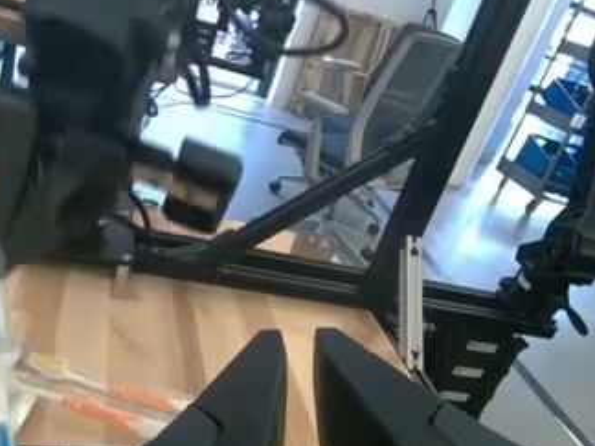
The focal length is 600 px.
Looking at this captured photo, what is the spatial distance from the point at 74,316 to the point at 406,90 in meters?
2.057

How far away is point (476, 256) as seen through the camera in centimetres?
351.3

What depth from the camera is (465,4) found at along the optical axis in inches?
166.54

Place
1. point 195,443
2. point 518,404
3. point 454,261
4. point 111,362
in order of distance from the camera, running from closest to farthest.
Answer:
point 195,443 < point 111,362 < point 518,404 < point 454,261

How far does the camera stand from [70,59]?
0.852ft

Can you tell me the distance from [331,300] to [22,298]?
351 mm

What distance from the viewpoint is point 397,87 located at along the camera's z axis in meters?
2.364

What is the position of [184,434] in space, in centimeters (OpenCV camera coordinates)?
(-1.3, 2.4, 6.4)

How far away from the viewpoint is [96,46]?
255mm

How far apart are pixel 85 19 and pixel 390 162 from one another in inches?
17.77

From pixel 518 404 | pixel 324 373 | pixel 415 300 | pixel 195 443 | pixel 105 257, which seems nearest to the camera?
pixel 195 443

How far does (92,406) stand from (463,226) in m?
3.710

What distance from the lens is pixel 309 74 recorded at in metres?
4.127

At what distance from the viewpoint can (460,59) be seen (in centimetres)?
64.9

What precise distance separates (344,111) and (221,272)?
1.868 m

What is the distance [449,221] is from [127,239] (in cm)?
348.4

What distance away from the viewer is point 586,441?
220.2cm

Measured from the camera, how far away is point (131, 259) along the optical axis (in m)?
0.617

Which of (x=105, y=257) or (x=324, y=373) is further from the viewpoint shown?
(x=105, y=257)

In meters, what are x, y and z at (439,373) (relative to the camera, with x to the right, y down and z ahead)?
(0.188, 0.201, 0.801)

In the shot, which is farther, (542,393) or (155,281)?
(542,393)

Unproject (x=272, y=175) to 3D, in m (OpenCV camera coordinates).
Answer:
(-0.145, -0.263, 3.330)

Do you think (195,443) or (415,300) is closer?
(195,443)
